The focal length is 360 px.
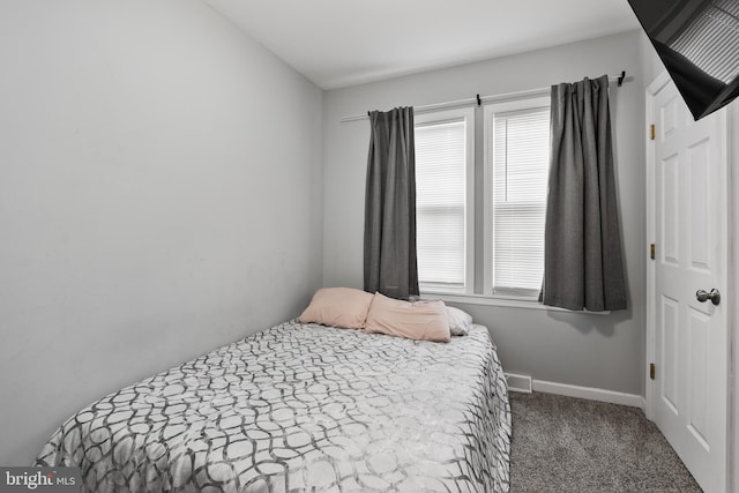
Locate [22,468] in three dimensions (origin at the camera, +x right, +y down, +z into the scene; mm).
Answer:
(-1345, 859, 1377)

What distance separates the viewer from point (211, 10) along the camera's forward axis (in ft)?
7.30

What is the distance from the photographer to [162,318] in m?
1.93

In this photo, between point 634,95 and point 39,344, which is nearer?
point 39,344

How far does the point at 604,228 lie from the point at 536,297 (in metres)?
0.68

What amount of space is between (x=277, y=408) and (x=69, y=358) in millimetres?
933

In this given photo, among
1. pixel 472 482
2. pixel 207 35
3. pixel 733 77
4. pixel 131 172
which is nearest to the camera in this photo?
pixel 733 77

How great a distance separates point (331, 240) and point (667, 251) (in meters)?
2.51

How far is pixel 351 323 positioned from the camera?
2703 millimetres

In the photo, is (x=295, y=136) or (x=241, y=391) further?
(x=295, y=136)

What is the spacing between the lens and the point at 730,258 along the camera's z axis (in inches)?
59.3

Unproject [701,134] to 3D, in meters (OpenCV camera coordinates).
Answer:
(1.60, -0.54, 1.71)

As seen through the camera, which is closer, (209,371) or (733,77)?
(733,77)

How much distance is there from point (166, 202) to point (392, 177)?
1737 mm

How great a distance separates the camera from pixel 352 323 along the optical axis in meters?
2.70

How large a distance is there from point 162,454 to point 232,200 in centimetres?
156

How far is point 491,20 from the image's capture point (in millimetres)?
2346

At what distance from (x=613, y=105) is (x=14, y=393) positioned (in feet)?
12.0

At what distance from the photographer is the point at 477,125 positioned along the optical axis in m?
2.88

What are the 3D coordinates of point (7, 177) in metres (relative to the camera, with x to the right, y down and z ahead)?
(-1.36, -0.26, 1.33)

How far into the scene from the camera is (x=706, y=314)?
167 centimetres

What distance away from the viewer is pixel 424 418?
55.2 inches

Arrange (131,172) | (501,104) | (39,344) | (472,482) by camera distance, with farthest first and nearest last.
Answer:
1. (501,104)
2. (131,172)
3. (39,344)
4. (472,482)
